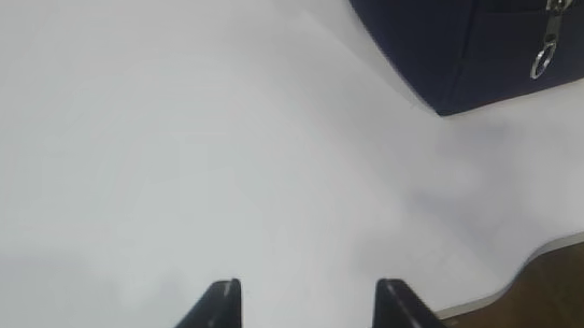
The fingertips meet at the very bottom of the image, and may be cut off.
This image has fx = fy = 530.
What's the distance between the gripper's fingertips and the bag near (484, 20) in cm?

31.3

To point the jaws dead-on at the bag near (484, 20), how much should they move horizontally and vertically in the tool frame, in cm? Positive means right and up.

[12.6, 4.2]

